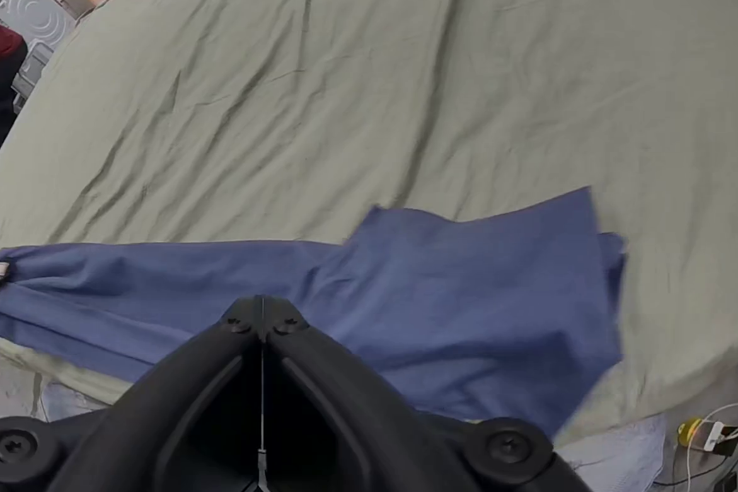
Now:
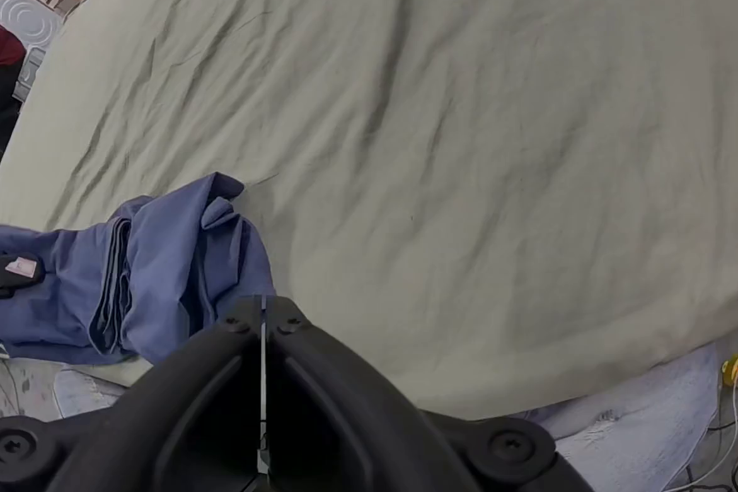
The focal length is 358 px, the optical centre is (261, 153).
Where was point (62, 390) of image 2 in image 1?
[51, 400]
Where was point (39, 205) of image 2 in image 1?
[42, 214]
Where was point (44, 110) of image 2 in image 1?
[49, 114]
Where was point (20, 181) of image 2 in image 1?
[19, 184]
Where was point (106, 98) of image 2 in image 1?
[122, 121]
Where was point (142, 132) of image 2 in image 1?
[162, 167]
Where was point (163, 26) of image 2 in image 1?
[188, 59]
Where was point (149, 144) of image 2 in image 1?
[169, 182]
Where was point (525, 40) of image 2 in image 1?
[539, 146]
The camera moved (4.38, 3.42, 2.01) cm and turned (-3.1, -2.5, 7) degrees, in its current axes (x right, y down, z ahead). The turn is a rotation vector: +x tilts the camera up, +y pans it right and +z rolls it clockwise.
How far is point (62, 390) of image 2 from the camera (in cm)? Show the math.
In image 1: (51, 400)
Lens distortion: too large to triangulate
Estimated depth ≈ 38.4 cm
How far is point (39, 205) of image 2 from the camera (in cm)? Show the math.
In image 1: (42, 214)
Lens distortion: too large to triangulate
Estimated depth ≈ 56.6 cm
